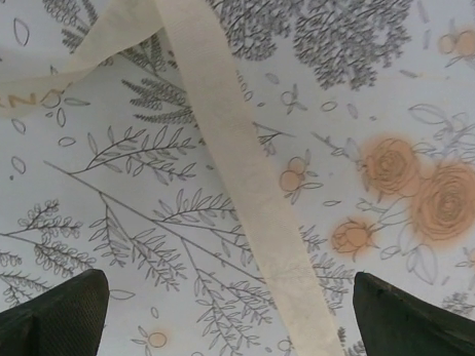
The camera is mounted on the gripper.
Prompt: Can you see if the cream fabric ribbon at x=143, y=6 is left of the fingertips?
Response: yes

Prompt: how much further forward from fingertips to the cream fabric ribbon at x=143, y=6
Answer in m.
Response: 0.083 m more.

